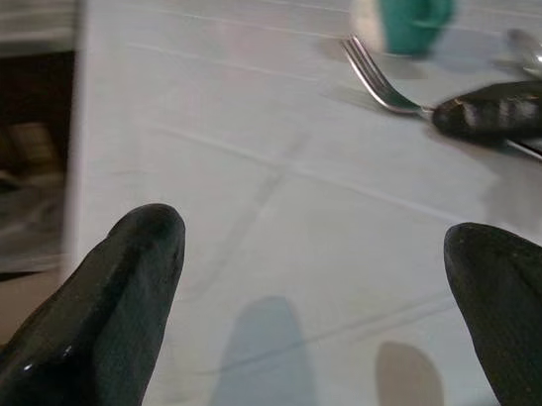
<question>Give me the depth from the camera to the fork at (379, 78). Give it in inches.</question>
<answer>It's 11.0 inches away.</answer>
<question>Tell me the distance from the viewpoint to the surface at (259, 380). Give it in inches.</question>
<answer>I'd estimate 4.5 inches.</answer>
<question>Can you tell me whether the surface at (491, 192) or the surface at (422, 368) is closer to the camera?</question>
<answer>The surface at (422, 368), it seems.</answer>
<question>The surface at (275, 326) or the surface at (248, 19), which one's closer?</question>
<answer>I'd say the surface at (275, 326).</answer>
